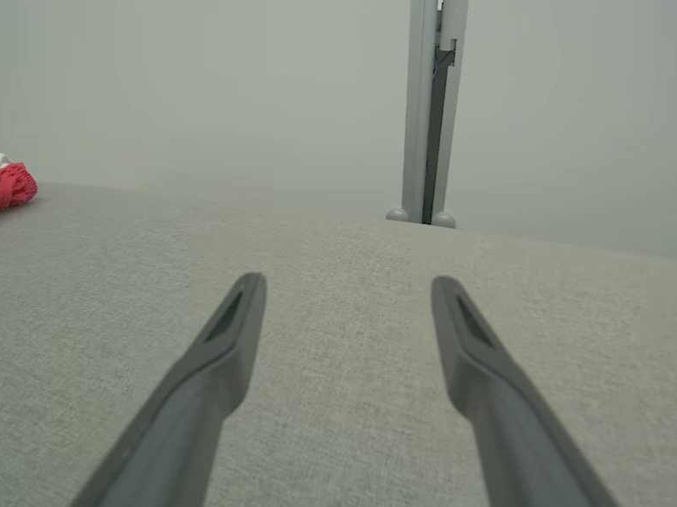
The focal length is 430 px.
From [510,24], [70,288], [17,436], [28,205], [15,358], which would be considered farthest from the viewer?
[510,24]

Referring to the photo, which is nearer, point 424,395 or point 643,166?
point 424,395

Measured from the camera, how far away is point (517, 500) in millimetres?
60

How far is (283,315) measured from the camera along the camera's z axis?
0.278m

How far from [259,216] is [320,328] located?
200 mm

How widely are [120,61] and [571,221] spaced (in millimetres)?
814

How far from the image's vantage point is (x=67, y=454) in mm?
197

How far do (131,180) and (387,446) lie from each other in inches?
34.11

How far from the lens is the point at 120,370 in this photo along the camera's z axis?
241 millimetres

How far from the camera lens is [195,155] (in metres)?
0.811

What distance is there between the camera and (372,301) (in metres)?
0.290

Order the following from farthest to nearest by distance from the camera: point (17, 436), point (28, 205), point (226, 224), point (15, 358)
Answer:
point (28, 205), point (226, 224), point (15, 358), point (17, 436)

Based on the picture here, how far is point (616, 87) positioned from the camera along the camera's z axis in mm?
541

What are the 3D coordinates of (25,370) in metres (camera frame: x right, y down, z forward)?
(-0.180, 0.068, 0.244)

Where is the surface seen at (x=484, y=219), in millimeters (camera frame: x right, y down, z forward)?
(239, -56, 687)

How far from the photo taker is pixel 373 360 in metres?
0.240

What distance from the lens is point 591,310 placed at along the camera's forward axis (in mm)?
277

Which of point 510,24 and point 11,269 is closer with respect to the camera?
point 11,269

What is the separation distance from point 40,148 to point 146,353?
3.035 feet

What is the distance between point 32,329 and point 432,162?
577 mm

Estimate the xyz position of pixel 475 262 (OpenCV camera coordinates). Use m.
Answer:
(0.110, 0.007, 0.339)

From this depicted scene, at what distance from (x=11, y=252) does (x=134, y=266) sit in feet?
0.422

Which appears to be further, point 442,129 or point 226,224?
point 442,129
